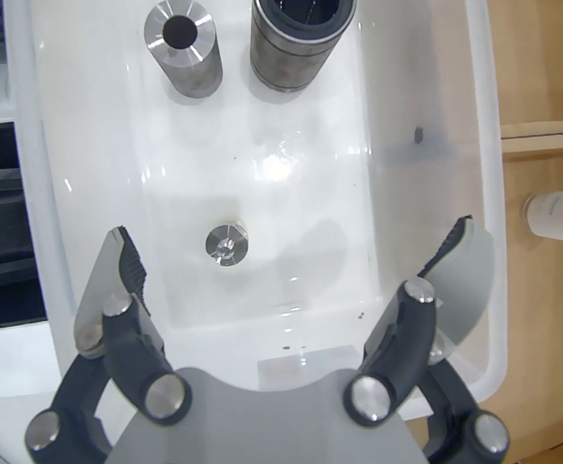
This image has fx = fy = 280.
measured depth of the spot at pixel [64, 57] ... 0.17 m
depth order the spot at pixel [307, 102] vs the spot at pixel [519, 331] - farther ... the spot at pixel [519, 331]
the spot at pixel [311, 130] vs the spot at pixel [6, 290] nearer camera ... the spot at pixel [311, 130]
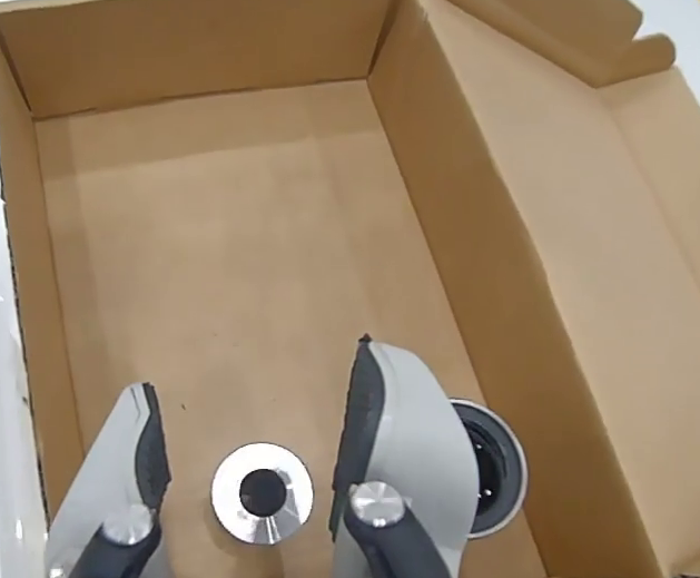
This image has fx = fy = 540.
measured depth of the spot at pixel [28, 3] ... 0.25 m
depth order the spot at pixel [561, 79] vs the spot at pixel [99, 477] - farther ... the spot at pixel [561, 79]
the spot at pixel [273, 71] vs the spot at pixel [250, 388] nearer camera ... the spot at pixel [250, 388]
